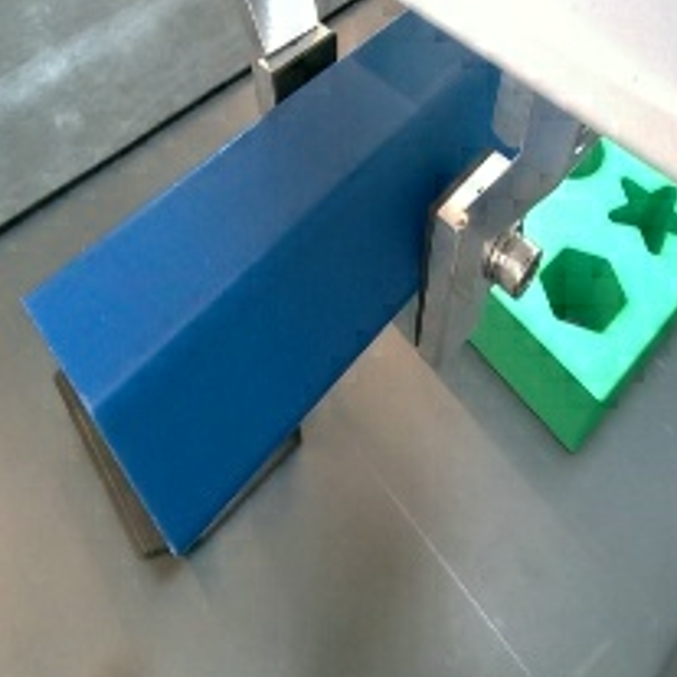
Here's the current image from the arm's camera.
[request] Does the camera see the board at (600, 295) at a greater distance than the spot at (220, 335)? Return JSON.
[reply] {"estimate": true}
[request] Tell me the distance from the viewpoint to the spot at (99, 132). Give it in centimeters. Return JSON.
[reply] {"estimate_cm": 46.3}
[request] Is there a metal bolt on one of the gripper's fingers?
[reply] Yes, there is.
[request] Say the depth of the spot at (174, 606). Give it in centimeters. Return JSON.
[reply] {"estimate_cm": 29.2}
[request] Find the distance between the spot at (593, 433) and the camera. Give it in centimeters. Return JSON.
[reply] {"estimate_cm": 32.4}
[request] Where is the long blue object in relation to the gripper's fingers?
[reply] The blue object is between the gripper's two metal fingers.
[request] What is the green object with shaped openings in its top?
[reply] It is a block with holes cut in different shapes, like a shape-sorting toy.
